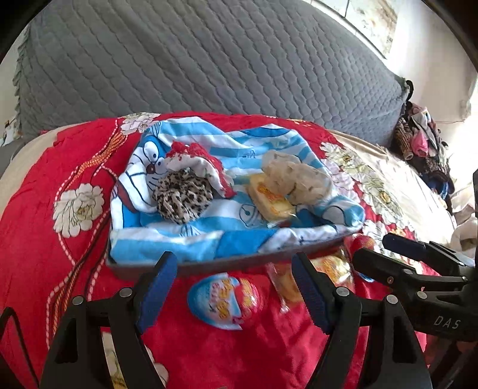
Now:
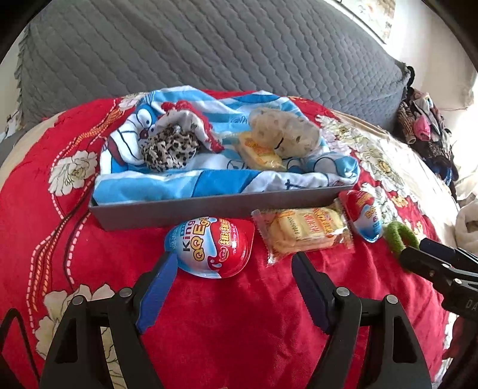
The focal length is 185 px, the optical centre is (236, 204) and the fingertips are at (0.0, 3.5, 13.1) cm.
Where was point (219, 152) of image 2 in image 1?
[232, 197]
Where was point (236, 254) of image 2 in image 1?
[257, 312]
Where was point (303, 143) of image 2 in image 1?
[315, 192]
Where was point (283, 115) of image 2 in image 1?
[297, 165]
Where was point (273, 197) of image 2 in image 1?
[287, 253]
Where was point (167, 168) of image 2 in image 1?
[184, 222]
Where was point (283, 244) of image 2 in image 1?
[294, 295]
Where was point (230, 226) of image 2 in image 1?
[251, 287]
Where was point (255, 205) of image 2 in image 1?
[270, 260]
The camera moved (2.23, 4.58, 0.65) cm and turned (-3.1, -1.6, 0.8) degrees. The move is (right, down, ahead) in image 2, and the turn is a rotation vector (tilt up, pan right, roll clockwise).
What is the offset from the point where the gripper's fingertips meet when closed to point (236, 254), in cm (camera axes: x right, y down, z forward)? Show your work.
Same point in image 1: (257, 312)
Lens distortion: too large to triangulate
Estimated depth ~ 13.6 cm
Right of the camera = (x - centre x) * depth / focal length = (236 - 236) * 13.6 / 185 = 0.0 cm
Down from the camera = (y - centre y) * depth / focal length = (254 - 204) * 13.6 / 185 = 3.7 cm
Offset = (right, down, depth) - fingertips = (0.0, 3.7, 13.6) - (0.0, 3.5, 13.1) = (0.0, 0.2, 0.5) cm
Between the fingers? yes
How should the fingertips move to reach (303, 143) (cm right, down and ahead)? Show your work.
Same point in image 1: (315, 192)
Lens distortion: too large to triangulate
Estimated depth ~ 20.3 cm
Right of the camera ~ 8.1 cm
Down from the camera ~ -7.4 cm
Offset = (right, down, depth) - fingertips = (8.1, -7.4, 20.3) - (0.0, 3.5, 13.1) = (8.1, -10.9, 7.2) cm
Between the fingers? no
